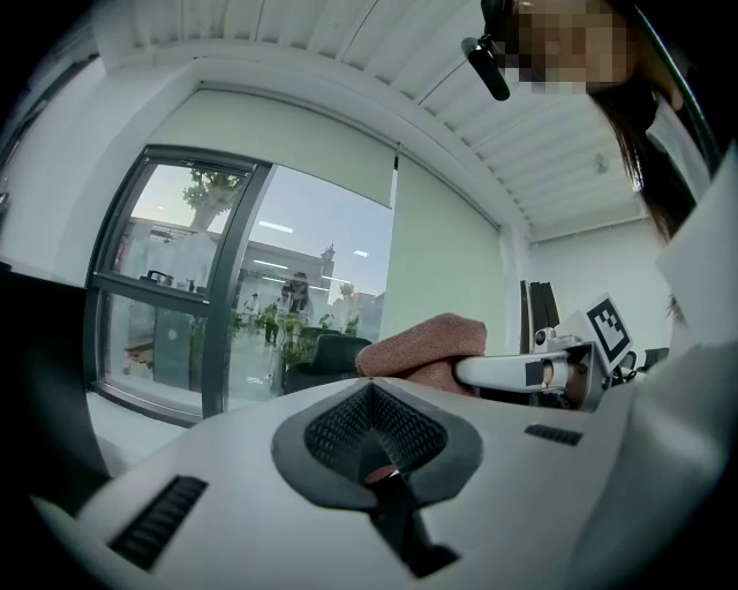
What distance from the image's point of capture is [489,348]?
158.9 cm

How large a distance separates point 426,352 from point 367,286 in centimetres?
90.7

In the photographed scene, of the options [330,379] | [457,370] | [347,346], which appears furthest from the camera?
[347,346]

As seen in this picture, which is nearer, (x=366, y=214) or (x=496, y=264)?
(x=366, y=214)

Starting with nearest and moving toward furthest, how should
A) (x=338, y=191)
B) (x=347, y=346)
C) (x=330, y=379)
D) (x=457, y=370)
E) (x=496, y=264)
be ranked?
(x=457, y=370), (x=330, y=379), (x=347, y=346), (x=338, y=191), (x=496, y=264)

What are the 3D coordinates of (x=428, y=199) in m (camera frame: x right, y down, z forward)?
(0.507, -0.806, 1.345)

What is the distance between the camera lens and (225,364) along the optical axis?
0.713 m

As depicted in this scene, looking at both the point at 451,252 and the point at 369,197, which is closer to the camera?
the point at 369,197

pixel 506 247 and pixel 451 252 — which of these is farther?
pixel 506 247

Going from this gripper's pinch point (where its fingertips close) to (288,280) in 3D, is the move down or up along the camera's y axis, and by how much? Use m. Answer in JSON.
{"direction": "up", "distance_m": 0.121}

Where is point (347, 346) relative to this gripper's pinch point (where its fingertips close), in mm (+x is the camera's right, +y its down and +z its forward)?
(-112, 201, 699)

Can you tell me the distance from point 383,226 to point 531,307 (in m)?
2.102

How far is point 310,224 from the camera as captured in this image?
92.2cm

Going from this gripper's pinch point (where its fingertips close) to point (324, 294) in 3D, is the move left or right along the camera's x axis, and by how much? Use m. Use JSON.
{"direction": "left", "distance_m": 0.256}

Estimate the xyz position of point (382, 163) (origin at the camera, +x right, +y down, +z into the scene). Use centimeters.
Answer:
(10.0, -101.5, 116.0)

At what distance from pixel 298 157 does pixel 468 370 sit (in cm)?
127.4

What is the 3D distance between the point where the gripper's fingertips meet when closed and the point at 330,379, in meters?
0.716

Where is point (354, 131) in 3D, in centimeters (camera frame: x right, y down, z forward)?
(-11.7, -127.8, 107.3)

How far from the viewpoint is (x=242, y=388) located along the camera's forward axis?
29.02 inches

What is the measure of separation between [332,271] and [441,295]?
83.3 centimetres

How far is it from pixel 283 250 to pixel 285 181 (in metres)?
0.434

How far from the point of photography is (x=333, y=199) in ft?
3.226

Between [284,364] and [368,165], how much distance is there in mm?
1415

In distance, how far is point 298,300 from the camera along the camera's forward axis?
0.883 metres

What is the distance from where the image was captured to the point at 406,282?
3.712ft

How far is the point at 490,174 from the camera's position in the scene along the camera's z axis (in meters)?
1.556

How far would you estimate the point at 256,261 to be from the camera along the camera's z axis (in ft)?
2.622
